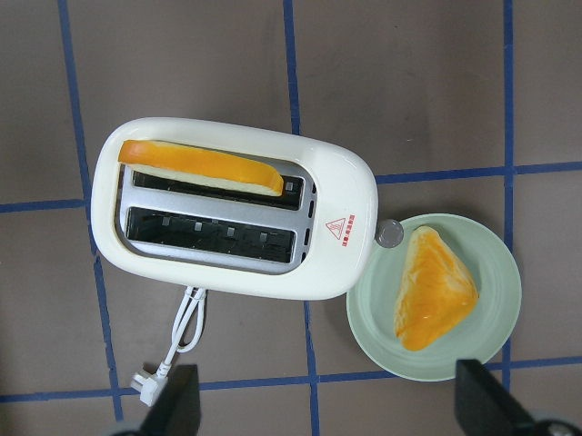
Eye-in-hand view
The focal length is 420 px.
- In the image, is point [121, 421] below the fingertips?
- Yes
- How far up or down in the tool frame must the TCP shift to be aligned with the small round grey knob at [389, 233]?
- 2.8 cm up
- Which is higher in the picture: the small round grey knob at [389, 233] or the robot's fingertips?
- The small round grey knob at [389, 233]
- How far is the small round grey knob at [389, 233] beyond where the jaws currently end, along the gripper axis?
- 19.1 cm
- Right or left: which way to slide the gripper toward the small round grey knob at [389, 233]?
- Right
